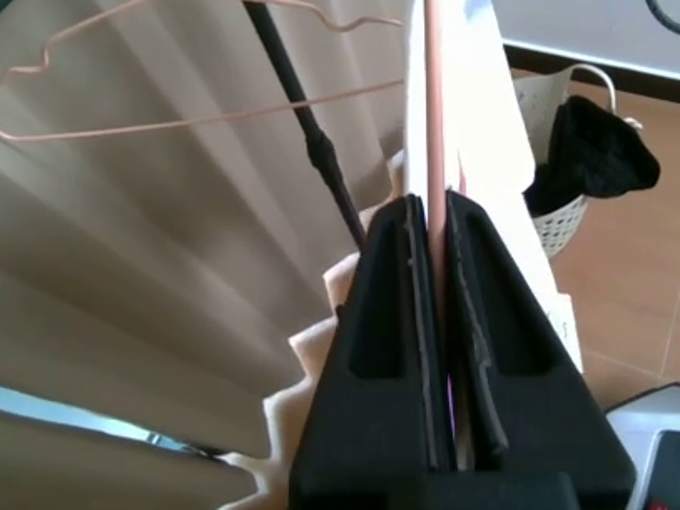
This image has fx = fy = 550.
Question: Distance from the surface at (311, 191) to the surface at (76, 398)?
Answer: 624 mm

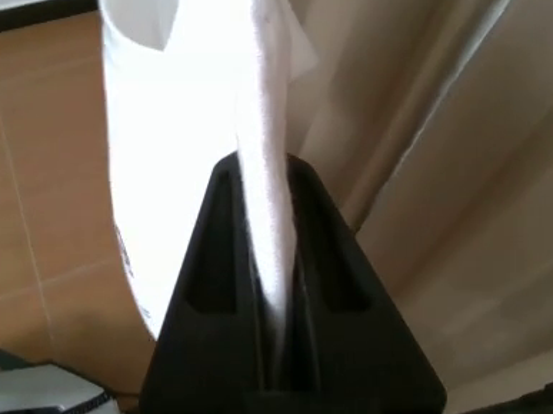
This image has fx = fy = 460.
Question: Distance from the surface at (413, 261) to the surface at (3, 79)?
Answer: 1383 mm

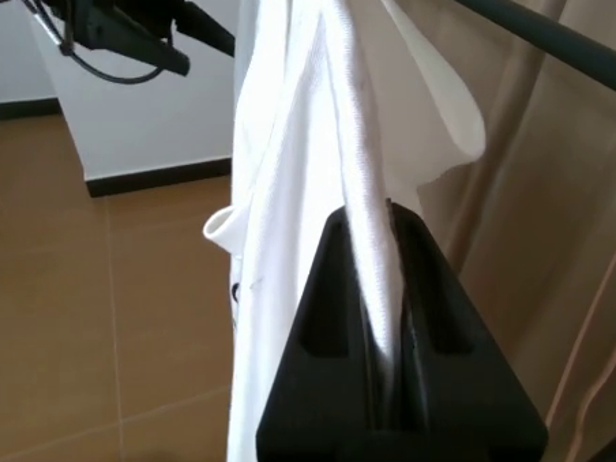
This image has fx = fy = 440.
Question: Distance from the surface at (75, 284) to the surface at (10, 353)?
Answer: 279 mm

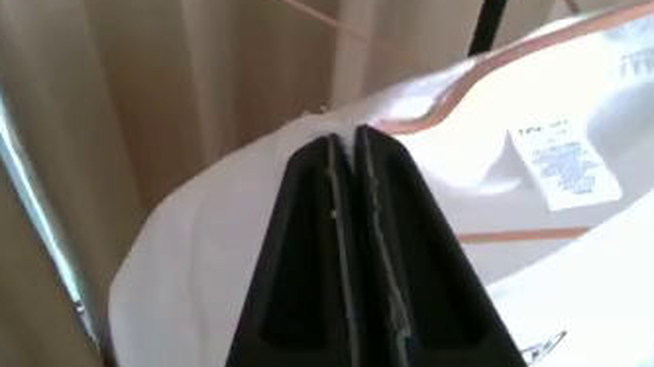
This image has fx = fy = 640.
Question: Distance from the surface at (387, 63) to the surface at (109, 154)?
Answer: 401 mm

